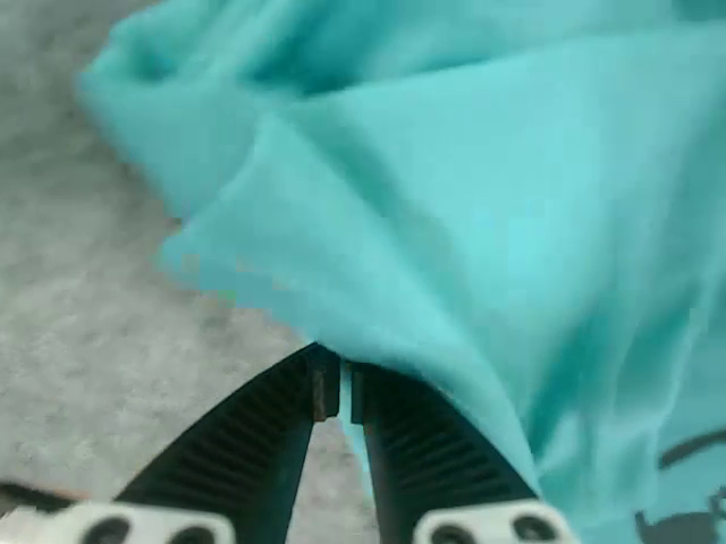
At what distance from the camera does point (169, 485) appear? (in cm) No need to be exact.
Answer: Approximately 8 centimeters
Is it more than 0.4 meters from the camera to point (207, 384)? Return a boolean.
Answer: False
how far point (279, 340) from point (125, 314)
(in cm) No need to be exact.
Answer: Approximately 5 centimeters
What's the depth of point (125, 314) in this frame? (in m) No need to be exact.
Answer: Approximately 0.15 meters
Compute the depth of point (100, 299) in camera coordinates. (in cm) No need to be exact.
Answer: Approximately 15 centimeters
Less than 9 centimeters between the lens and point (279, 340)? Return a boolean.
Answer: False
